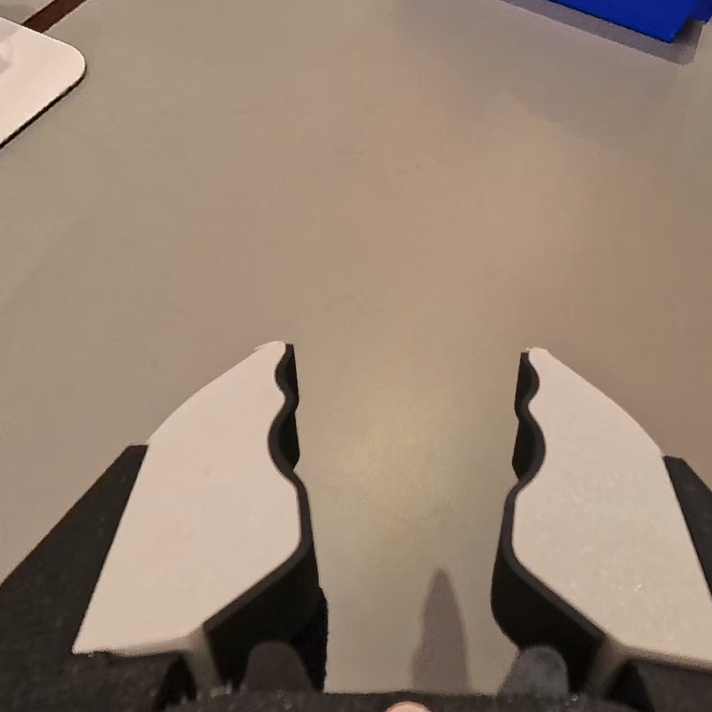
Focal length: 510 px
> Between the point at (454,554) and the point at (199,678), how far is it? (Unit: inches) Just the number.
8.2
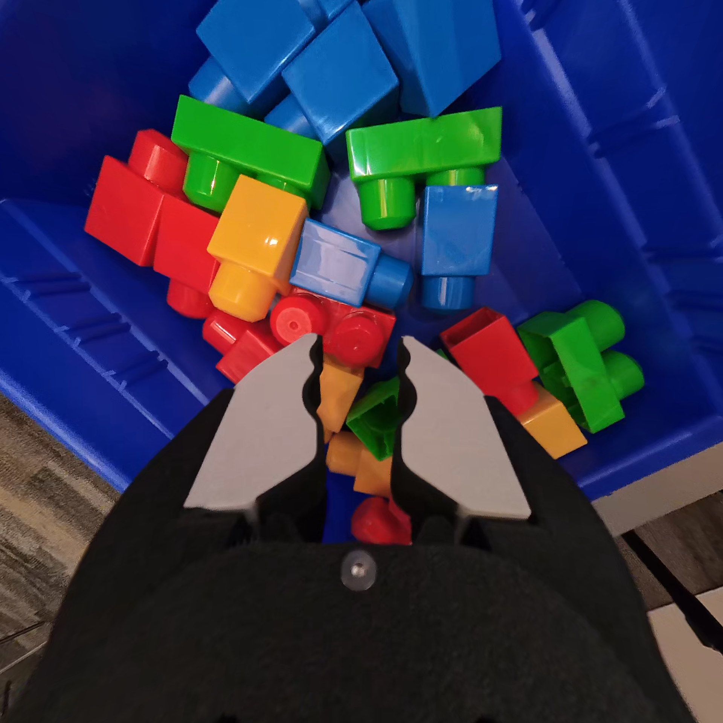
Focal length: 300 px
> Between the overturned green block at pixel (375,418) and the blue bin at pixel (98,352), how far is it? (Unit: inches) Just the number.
5.5
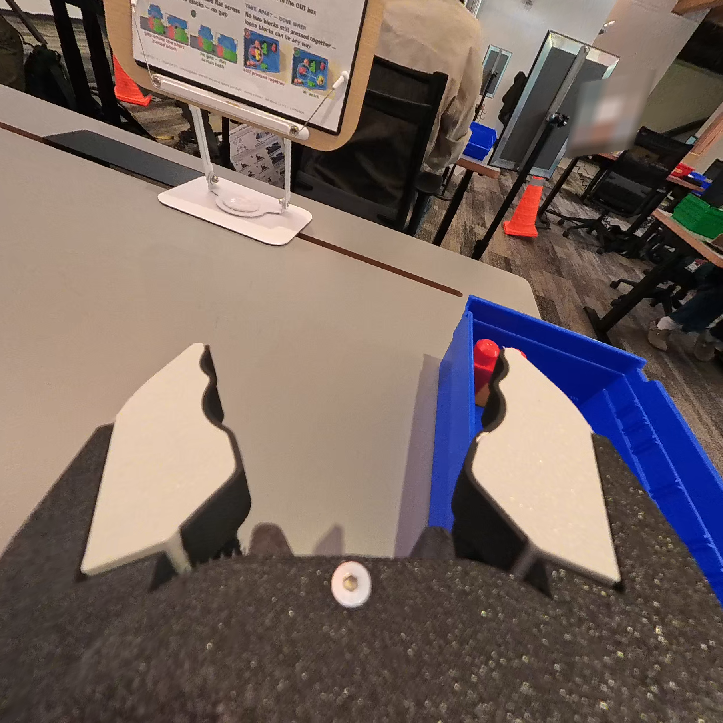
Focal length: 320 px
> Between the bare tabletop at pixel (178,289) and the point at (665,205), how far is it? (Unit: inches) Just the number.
207.5
